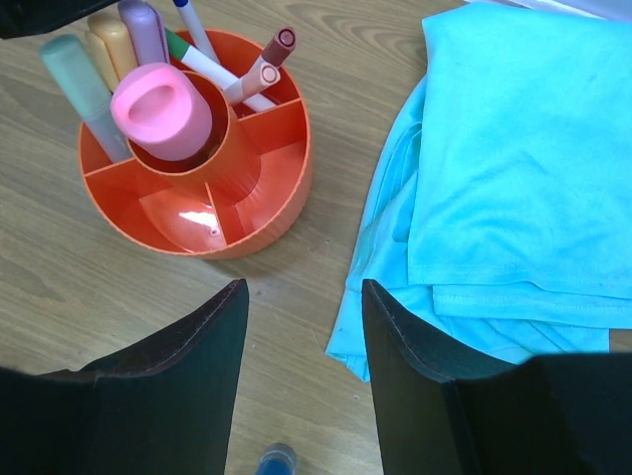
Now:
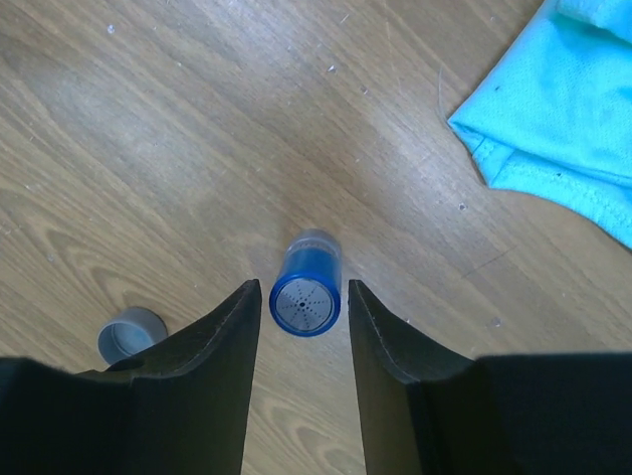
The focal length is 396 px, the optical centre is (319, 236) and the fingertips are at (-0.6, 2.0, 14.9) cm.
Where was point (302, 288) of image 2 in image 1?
out of view
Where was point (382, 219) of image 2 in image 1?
[312, 423]
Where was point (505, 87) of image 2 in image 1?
[345, 327]
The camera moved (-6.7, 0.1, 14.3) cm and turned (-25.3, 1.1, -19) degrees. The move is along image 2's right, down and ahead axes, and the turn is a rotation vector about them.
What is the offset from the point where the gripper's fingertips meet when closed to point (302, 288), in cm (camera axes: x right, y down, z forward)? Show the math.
In image 1: out of view, so can't triangulate
Depth by eye ≈ 14.7 cm
Right of the camera = (x − centre x) × depth / focal length = (302 − 319) × 14.7 / 396 = -0.6 cm
Down from the camera = (y − centre y) × depth / focal length = (288 − 236) × 14.7 / 396 = 1.9 cm
From the fingertips = (right, down, depth) − fingertips = (-0.6, 1.9, 14.7) − (-0.6, 2.0, 14.9) = (0.0, -0.1, -0.2) cm
Is that point where the fingertips would close? yes
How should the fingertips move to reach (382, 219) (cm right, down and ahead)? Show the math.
In image 1: (312, 423)
Lens distortion: small
Without the rotation = (312, 423) rotated by (25.3, -1.1, 19) degrees = (278, 227)
Shift in x = 278 − 382 = -104 px
Pixels from centre = 278 − 319 = -41 px
Depth = (focal length × move right − pixels from centre × move ahead) / shift = (396 × (-6.7) − (-41) × 14.3) / (-104) = (-2653.2 − (-586.3)) / (-104) = -2066.9 / (-104) = 19.9 cm
Right of the camera = (x − centre x) × depth / focal length = (382 − 319) × 19.9 / 396 = 3.2 cm
Down from the camera = (y − centre y) × depth / focal length = (219 − 236) × 19.9 / 396 = -0.9 cm
From the fingertips = (right, down, depth) − fingertips = (3.2, -0.9, 19.9) − (-0.6, 2.0, 14.9) = (3.8, -2.9, 5.0) cm
Is that point where the fingertips would close? no
